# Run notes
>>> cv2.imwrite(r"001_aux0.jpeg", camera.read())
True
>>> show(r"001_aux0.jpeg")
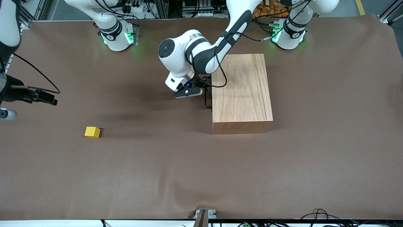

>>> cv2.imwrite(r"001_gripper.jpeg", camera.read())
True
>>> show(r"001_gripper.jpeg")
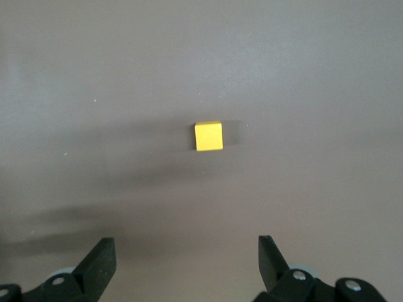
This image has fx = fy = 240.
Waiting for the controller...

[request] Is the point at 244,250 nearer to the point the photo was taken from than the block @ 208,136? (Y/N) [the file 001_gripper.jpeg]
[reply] N.
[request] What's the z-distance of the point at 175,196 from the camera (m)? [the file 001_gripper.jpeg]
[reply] 0.540 meters.
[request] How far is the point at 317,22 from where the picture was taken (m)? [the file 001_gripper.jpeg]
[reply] 0.453 meters.
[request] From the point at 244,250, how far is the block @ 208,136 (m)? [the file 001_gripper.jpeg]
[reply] 0.293 meters.
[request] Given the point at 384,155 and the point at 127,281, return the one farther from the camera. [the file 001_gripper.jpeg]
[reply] The point at 127,281.
